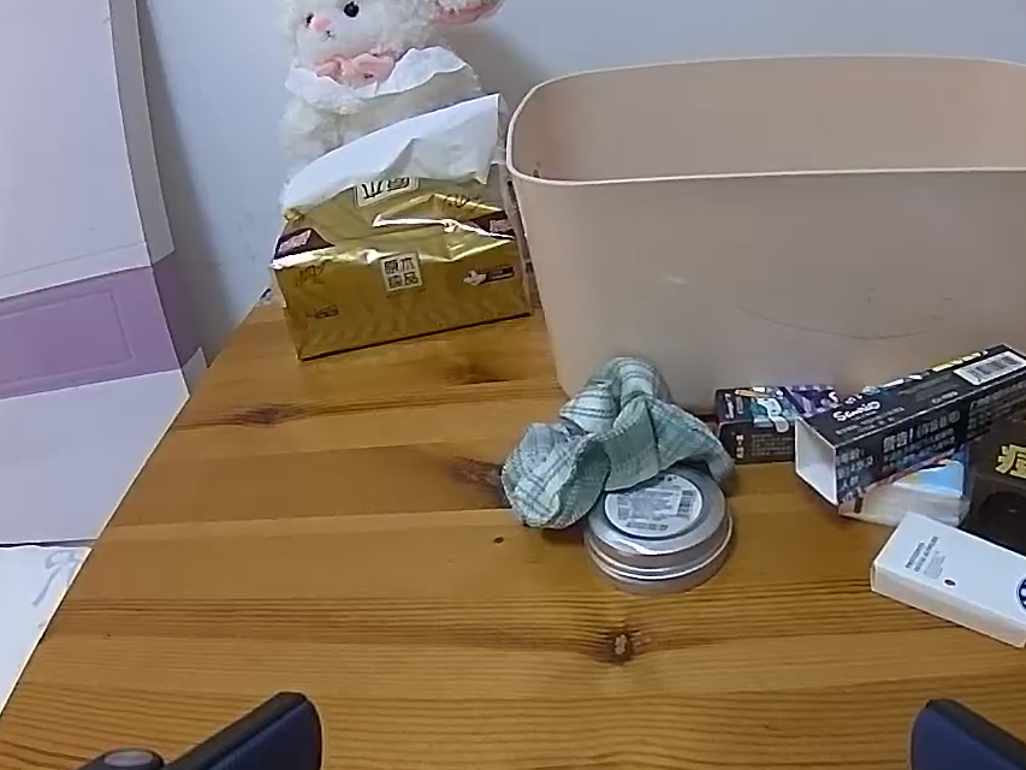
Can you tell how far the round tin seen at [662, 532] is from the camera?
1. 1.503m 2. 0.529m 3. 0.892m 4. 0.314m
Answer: 4
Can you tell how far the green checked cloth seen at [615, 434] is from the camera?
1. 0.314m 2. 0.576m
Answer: 1
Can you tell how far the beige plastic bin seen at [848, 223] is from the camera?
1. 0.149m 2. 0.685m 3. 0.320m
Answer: 3
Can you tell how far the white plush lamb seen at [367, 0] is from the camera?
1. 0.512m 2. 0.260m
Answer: 1
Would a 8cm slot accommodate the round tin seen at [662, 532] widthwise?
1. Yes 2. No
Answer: 1
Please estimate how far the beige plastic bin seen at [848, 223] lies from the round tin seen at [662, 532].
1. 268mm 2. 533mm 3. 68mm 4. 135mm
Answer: 4
